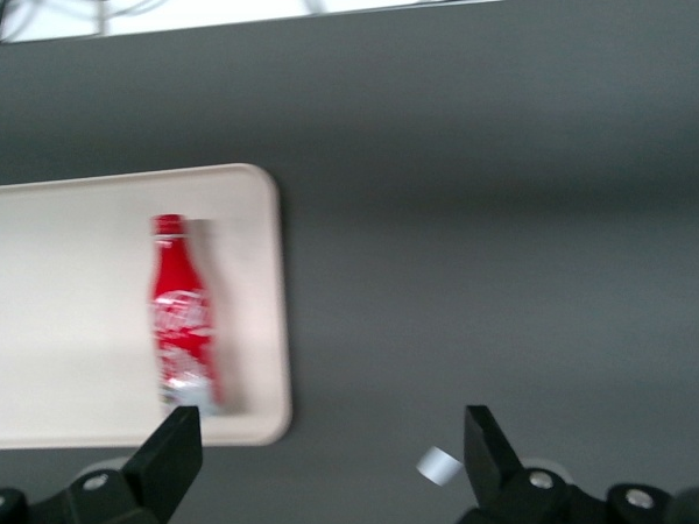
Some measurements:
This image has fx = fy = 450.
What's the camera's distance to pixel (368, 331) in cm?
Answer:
about 42.6 cm
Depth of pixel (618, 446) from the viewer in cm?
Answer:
about 40.0 cm
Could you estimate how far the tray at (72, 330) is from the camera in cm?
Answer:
about 45.0 cm
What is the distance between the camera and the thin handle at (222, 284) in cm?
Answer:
not found
